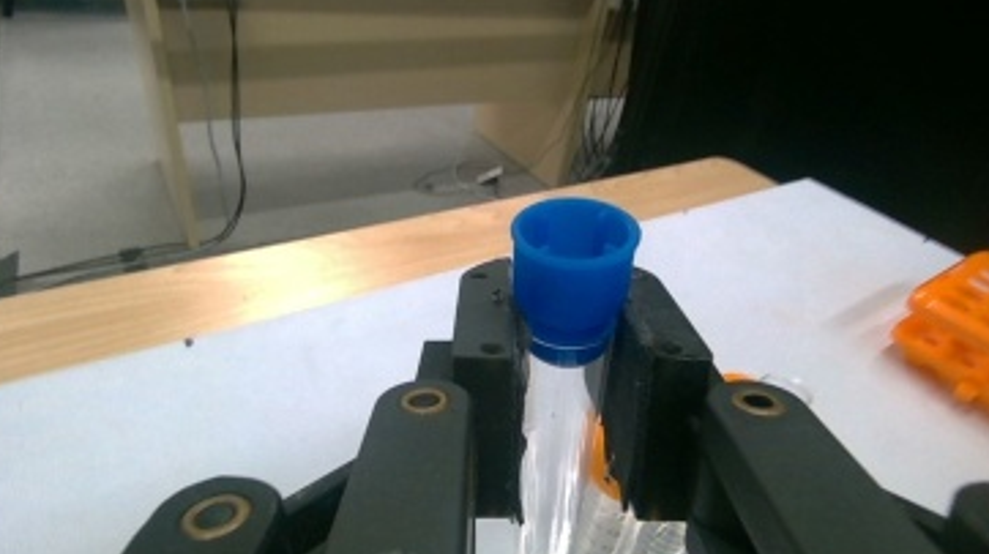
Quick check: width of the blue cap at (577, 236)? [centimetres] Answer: 1.7 centimetres
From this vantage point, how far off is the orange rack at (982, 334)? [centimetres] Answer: 33.4 centimetres
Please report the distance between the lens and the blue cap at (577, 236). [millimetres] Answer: 97 millimetres
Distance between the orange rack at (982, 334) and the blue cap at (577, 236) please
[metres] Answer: 0.357 metres
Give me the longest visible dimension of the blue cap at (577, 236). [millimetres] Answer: 26 millimetres
